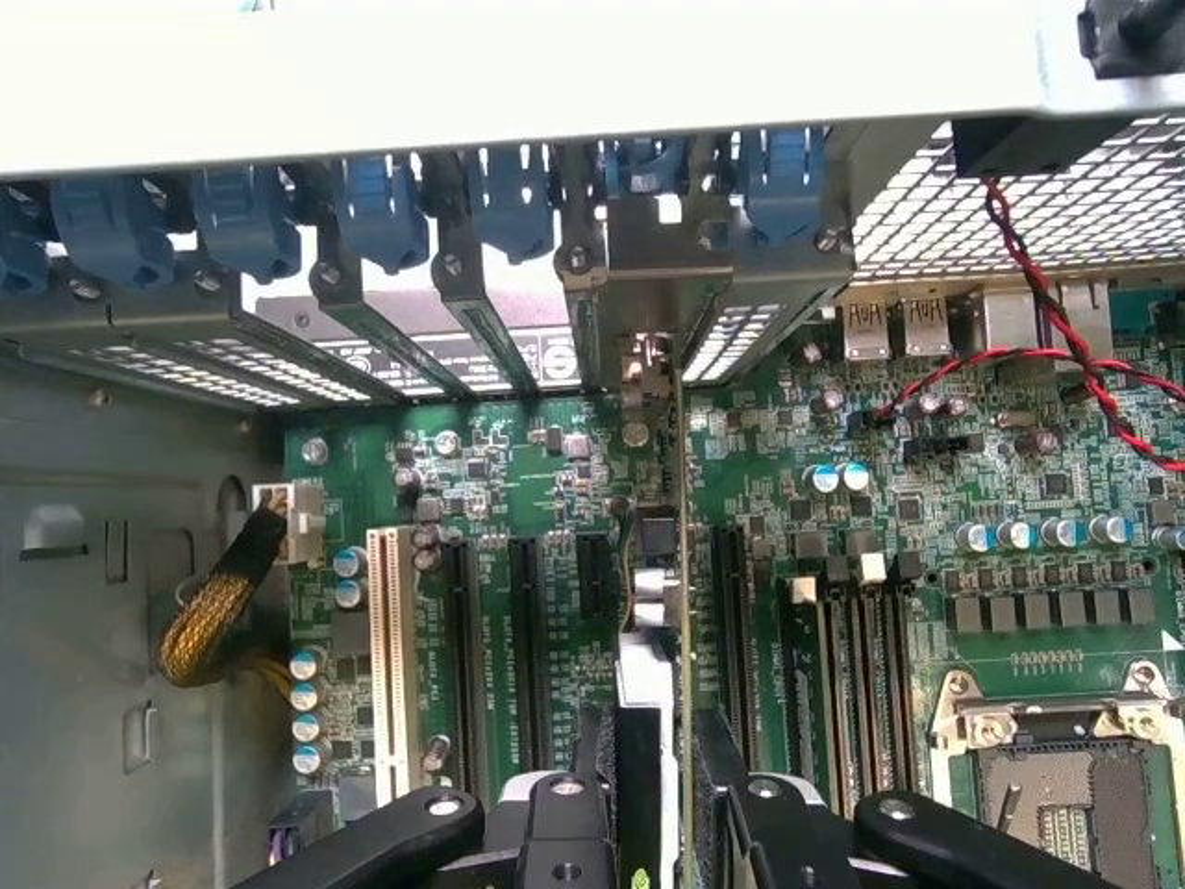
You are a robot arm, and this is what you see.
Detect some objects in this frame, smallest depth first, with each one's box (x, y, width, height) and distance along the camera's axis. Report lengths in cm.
1. blue plastic clip: [739, 128, 85, 118]; 10.4 cm
2. blue plastic clip: [50, 174, 126, 115]; 10.6 cm
3. blue plastic clip: [191, 165, 111, 118]; 10.7 cm
4. blue plastic clip: [331, 156, 99, 118]; 10.7 cm
5. blue plastic clip: [467, 144, 87, 121]; 10.8 cm
6. blue plastic clip: [604, 137, 83, 61]; 11.2 cm
7. green computer motherboard: [287, 346, 898, 541]; 21.6 cm

